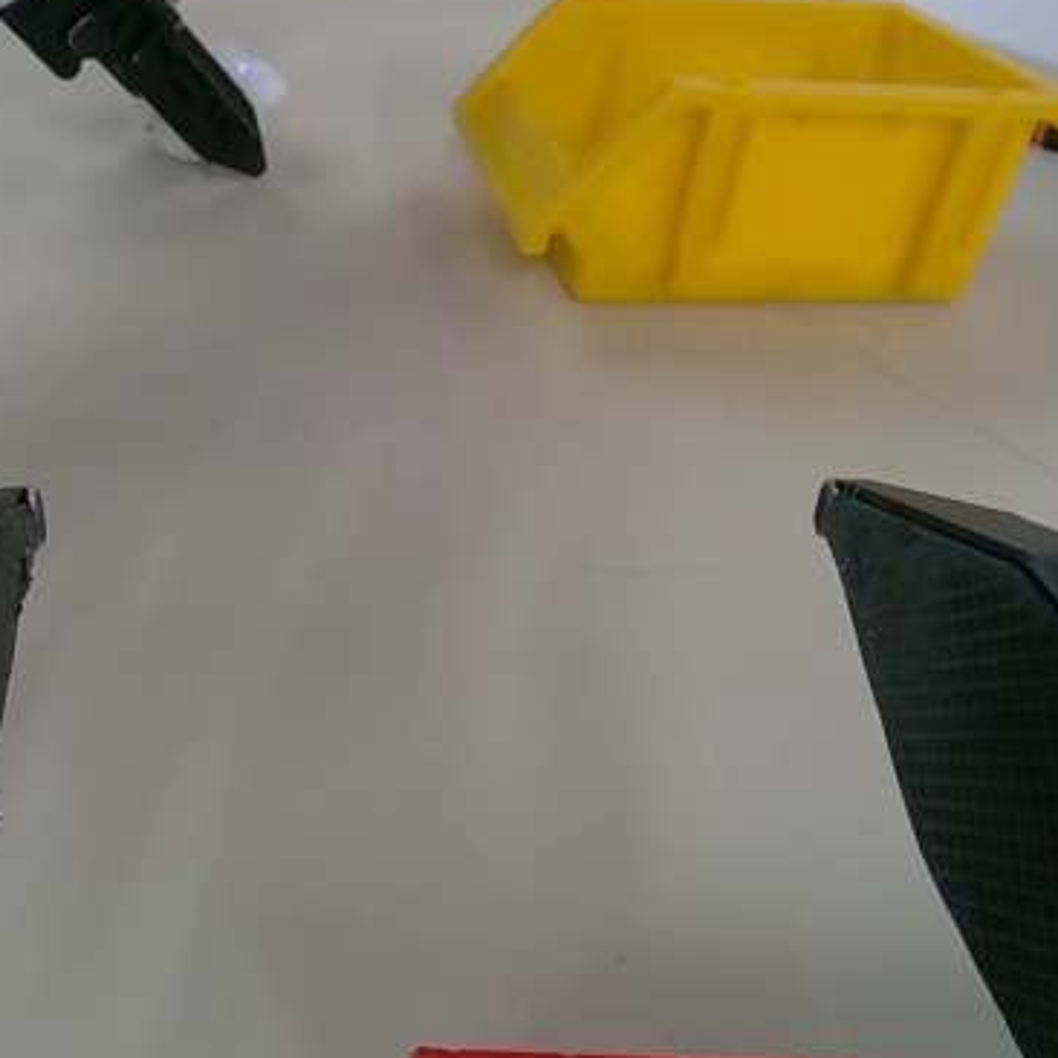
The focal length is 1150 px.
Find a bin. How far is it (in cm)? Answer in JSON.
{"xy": [773, 174], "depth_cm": 36.4}
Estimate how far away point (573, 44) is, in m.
0.441
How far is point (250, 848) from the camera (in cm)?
20.3
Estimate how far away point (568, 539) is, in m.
0.281
